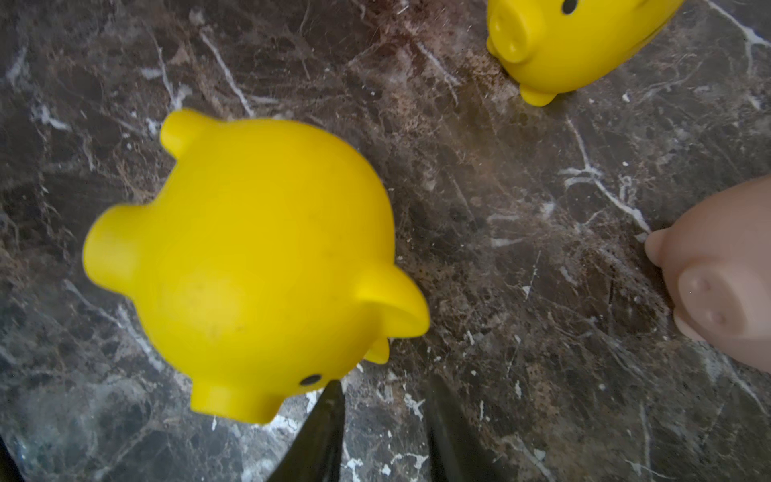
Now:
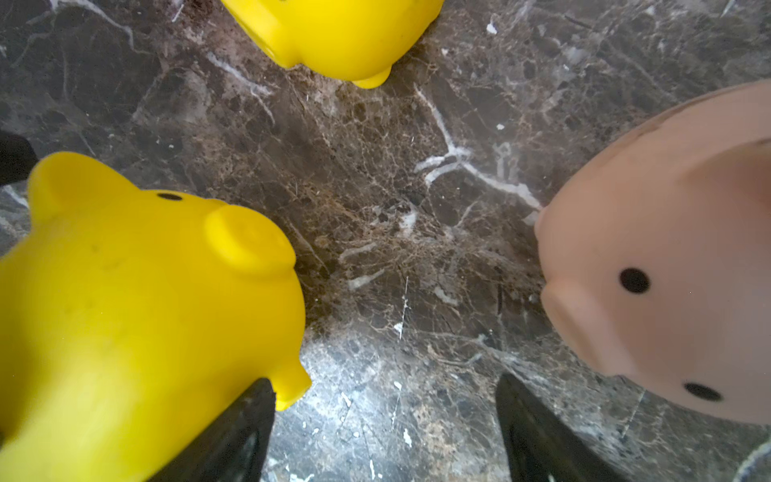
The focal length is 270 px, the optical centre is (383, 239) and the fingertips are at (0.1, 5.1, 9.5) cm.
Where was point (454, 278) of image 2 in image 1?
[577, 264]
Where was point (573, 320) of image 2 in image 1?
[725, 283]
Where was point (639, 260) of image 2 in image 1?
out of view
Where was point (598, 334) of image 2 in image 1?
[749, 298]
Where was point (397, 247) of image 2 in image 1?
[536, 225]
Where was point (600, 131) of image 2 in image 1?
[697, 191]
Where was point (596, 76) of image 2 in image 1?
[696, 153]
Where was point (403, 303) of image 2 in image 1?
[533, 270]
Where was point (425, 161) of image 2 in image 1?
[567, 169]
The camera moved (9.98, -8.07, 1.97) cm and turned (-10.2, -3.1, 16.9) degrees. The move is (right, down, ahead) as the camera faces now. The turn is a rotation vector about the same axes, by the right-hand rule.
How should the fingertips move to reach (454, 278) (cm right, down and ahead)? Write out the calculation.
In image 1: (577, 264)
Lens distortion: small
Corrected for the turn = (577, 264) rotated by (10.2, 3.1, -16.9) degrees = (595, 153)
Disparity in x = 595 − 454 = 141 px
Pixels from centre = 595 − 383 = 212 px
Depth = (focal length × move right − pixels from centre × move ahead) / disparity = (270 × 9.98 − 212 × 1.97) / 141 = (2694.6 − 417.64) / 141 = 2276.96 / 141 = 16.1 cm
Right of the camera = (x − centre x) × depth / focal length = (454 − 383) × 16.1 / 270 = 4.2 cm
Down from the camera = (y − centre y) × depth / focal length = (278 − 239) × 16.1 / 270 = 2.3 cm
From the fingertips = (right, down, depth) − fingertips = (4.2, 2.3, 16.1) − (0.1, 5.1, 9.5) = (4.1, -2.8, 6.6) cm
Between the fingers? no
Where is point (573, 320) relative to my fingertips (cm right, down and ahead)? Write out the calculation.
In image 1: (725, 283)
Lens distortion: small
Corrected for the turn = (725, 283) rotated by (10.2, 3.1, -16.9) degrees = (764, 124)
Disparity in y = 124 − 320 = -196 px
Pixels from centre = 124 − 239 = -115 px
Depth = (focal length × move down − pixels from centre × move ahead) / disparity = (270 × (-8.07) − (-115) × 1.97) / (-196) = (-2178.9 − (-226.55)) / (-196) = -1952.35 / (-196) = 10.0 cm
Right of the camera ≈ 7.0 cm
Down from the camera ≈ 2.8 cm
From the fingertips = (right, down, depth) − fingertips = (7.0, 2.8, 10.0) − (0.1, 5.1, 9.5) = (6.9, -2.3, 0.5) cm
Between the fingers? no
